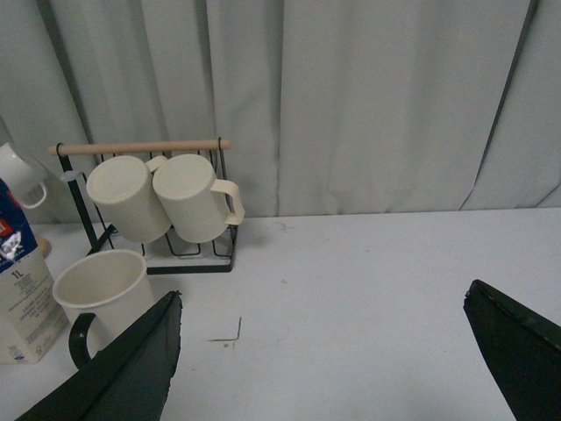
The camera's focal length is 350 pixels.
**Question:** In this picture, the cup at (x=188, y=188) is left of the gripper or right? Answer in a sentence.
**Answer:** The lateral correction needed for the cup at (x=188, y=188) is to the left.

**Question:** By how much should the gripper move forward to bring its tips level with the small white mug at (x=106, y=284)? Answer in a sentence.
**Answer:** Looking down the gripper's axis, the fingertips are behind the small white mug at (x=106, y=284) by 24.3cm.

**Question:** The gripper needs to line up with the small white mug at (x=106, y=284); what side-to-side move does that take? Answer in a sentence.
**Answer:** The arm's lateral step to align the jaws with the small white mug at (x=106, y=284) is 21.9cm to the left.

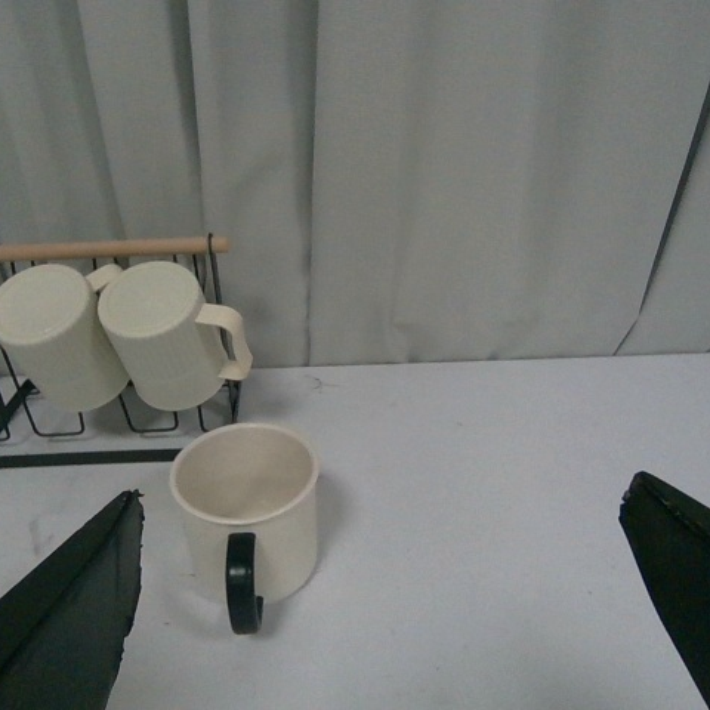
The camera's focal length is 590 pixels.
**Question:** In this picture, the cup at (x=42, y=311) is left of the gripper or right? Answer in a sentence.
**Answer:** The lateral correction needed for the cup at (x=42, y=311) is to the left.

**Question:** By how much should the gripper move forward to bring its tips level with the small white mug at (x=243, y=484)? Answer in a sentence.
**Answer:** Looking down the gripper's axis, the fingertips are behind the small white mug at (x=243, y=484) by 25.7cm.

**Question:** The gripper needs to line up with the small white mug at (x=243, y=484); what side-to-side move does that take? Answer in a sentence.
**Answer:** The arm's lateral step to align the jaws with the small white mug at (x=243, y=484) is 5.9cm to the left.

